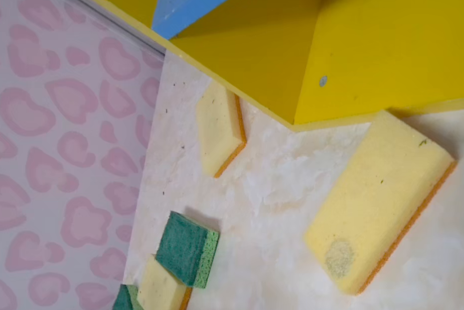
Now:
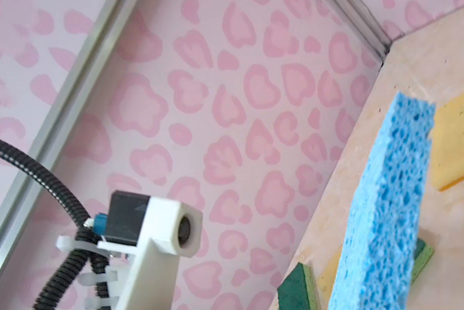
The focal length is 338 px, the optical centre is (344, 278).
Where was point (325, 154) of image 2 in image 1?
[134, 166]
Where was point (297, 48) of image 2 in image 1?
[58, 63]
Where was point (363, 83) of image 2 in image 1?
[154, 85]
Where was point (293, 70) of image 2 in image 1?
[62, 86]
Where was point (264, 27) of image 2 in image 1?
[5, 45]
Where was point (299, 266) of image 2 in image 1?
[123, 287]
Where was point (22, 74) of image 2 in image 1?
out of view
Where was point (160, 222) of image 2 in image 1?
moved
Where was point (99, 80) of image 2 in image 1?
out of view
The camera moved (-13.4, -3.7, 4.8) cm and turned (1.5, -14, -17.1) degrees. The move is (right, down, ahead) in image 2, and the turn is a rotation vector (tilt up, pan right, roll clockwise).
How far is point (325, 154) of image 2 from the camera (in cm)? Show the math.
In image 1: (134, 166)
Lens distortion: small, but non-square pixels can throw off triangulation
Depth ≈ 73.6 cm
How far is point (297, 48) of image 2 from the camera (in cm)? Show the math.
In image 1: (58, 63)
Lens distortion: small, but non-square pixels can throw off triangulation
Depth ≈ 65.7 cm
